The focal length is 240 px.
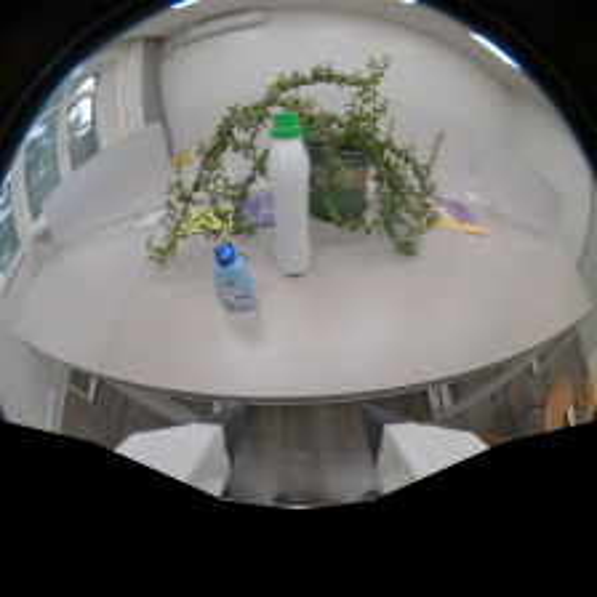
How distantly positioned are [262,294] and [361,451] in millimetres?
838

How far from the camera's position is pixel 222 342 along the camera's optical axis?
1.028 ft

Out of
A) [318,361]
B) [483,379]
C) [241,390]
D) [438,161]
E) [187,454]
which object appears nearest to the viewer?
[187,454]

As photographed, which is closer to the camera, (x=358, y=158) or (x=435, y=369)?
(x=435, y=369)

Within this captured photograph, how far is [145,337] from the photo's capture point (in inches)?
12.55

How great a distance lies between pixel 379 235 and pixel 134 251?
60.1 cm

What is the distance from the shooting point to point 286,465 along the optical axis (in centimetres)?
77.7

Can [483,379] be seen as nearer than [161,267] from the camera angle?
No

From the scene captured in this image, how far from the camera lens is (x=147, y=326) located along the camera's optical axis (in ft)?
1.091

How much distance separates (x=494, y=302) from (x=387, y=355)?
282 mm

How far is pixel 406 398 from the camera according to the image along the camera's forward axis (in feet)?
3.042

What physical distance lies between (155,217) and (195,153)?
23.7 centimetres

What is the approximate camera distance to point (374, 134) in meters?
0.341

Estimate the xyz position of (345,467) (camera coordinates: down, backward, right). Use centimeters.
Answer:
(68.7, -75.7, 19.0)

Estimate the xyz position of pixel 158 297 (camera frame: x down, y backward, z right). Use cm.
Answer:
(-0.5, -37.6, -25.9)

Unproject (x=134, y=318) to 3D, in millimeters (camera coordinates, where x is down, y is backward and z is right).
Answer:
(33, -344, -296)

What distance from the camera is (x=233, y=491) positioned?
0.686 m

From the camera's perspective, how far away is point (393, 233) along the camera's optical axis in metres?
0.413

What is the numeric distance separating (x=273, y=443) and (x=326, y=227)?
85.5cm

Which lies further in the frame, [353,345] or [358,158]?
[358,158]

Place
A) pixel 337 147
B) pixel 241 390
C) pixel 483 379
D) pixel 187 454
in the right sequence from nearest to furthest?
pixel 187 454, pixel 241 390, pixel 337 147, pixel 483 379

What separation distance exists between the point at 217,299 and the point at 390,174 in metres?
0.446

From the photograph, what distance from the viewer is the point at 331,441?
84.0 centimetres
